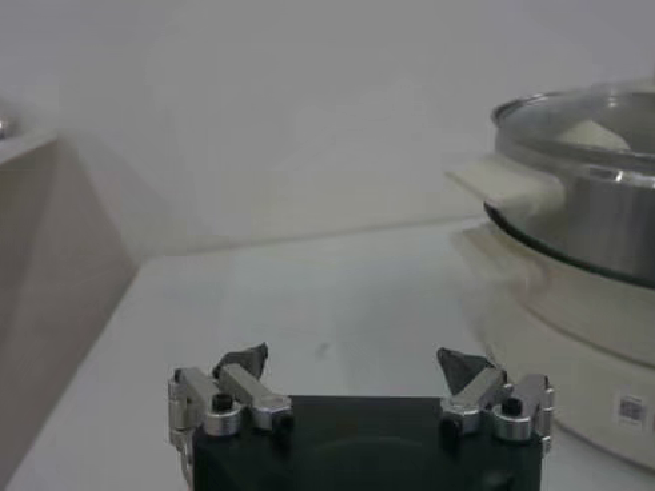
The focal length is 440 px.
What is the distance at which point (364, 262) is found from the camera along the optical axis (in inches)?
23.47

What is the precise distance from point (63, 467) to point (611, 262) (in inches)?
16.36

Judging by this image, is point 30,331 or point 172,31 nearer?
point 172,31

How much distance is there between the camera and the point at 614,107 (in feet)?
1.337

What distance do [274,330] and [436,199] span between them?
1.133 feet

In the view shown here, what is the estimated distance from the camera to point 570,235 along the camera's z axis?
0.264m

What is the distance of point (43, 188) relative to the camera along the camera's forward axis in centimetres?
61.5

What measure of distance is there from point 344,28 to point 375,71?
6.7 cm

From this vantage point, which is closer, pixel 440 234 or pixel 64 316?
pixel 440 234

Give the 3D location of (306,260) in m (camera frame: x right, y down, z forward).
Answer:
(-0.029, 0.021, 0.614)

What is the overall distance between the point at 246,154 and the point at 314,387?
1.168ft

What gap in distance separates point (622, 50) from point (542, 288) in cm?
50.2

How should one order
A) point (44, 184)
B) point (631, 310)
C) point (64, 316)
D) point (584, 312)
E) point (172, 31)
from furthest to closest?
point (64, 316) → point (44, 184) → point (172, 31) → point (584, 312) → point (631, 310)

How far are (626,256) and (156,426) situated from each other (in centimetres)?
36.7

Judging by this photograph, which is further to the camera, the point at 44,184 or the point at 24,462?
the point at 44,184

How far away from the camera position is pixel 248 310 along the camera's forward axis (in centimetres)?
51.1

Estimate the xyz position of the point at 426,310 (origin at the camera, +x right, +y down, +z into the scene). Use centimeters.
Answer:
(11.1, 7.2, 48.8)

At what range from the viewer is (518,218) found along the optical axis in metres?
0.303

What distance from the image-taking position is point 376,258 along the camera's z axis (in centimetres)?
60.1

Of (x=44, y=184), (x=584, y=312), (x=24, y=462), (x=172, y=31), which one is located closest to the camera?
(x=584, y=312)

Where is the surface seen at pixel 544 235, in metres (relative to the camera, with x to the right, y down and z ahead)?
(0.142, -0.006, 0.281)

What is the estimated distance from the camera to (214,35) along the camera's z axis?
55.4 cm

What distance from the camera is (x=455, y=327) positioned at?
457 mm
